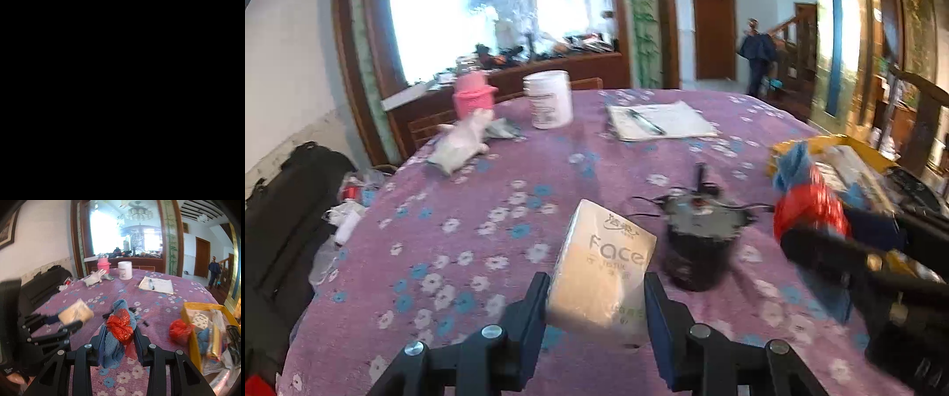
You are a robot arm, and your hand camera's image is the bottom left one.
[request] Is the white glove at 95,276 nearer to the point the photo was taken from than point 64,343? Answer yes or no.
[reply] No
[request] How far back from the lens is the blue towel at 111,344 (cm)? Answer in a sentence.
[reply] Its depth is about 9.5 cm.
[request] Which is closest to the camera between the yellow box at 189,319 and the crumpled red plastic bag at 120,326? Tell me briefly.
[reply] Should be the crumpled red plastic bag.
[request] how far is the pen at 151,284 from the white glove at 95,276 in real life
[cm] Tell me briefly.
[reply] approx 32.8 cm
